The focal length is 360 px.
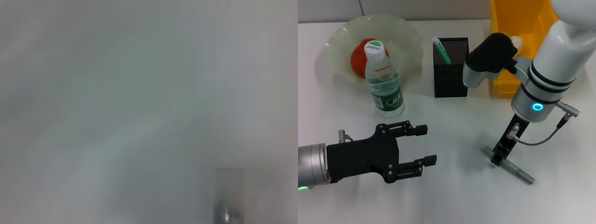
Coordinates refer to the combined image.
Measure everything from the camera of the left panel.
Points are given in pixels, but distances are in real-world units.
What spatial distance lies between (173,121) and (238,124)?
3.5 centimetres

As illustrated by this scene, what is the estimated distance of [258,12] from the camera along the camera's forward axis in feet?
0.645

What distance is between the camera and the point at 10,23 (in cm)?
21.4

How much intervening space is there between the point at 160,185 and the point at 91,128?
0.163 feet

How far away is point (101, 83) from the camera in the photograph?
0.670 ft

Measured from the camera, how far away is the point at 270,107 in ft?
0.632

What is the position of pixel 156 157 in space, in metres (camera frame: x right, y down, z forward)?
(0.004, 0.025, 0.198)

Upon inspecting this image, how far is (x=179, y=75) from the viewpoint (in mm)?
199

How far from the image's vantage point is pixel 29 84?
0.209 m

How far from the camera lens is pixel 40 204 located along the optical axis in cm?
20.5

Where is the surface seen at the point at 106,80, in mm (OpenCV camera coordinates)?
(-24, -18, 204)

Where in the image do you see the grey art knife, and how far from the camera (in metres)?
(228, 212), 0.192 metres

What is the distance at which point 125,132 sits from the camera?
20.1cm

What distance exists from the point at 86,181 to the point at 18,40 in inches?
3.62

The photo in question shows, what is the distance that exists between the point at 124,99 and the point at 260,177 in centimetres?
8.3
